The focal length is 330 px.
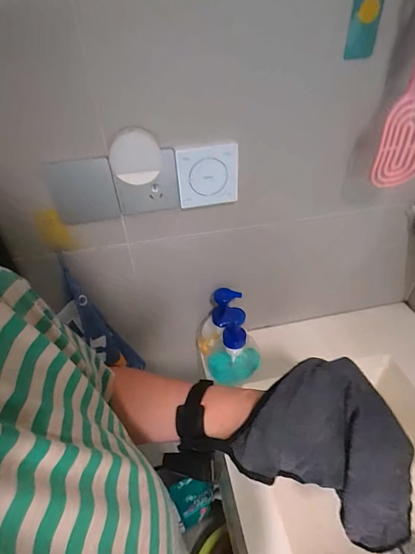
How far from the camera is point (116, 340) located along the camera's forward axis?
0.66m

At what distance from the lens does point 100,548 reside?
0.685 feet

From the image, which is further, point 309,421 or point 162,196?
point 162,196

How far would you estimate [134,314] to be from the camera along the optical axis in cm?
64.8

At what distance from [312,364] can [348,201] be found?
366 mm

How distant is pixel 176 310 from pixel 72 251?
9.27 inches

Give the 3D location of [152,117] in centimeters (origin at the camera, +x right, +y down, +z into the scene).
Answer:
(-6.6, -19.4, 39.8)

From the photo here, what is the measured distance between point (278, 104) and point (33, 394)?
0.58 meters

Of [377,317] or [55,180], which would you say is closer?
[55,180]

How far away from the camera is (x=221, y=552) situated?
3.631 ft

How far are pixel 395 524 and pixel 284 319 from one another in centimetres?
42.7

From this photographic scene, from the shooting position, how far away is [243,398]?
1.305 feet

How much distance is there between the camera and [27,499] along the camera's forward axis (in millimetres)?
187

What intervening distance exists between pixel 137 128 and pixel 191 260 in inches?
9.33

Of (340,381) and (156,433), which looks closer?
(340,381)

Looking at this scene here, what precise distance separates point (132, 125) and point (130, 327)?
38.4 cm

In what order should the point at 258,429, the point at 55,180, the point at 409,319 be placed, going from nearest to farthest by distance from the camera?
the point at 258,429
the point at 55,180
the point at 409,319

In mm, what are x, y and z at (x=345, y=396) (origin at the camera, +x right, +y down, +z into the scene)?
(155, 135, 369)

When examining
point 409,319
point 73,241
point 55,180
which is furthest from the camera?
point 409,319

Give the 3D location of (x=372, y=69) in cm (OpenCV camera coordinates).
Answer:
(24.2, -30.6, 48.2)

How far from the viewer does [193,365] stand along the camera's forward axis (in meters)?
0.73

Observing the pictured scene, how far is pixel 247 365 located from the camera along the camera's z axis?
672 mm

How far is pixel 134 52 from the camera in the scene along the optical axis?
28.3cm
